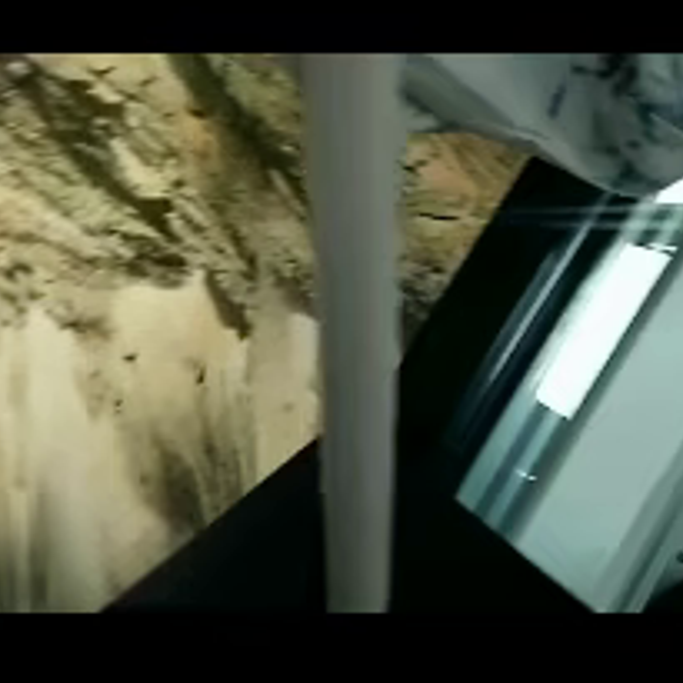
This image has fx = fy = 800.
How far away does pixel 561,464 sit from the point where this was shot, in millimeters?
I'd estimate 451 millimeters.

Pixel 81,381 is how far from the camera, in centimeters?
The camera is 37.7 centimeters from pixel 81,381.

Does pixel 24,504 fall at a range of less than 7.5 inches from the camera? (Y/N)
N

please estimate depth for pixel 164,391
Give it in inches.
Looks like 15.3 inches.

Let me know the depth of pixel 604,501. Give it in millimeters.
Pixel 604,501 sits about 457 millimeters away.

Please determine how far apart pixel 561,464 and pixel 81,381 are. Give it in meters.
Close to 0.262 meters.

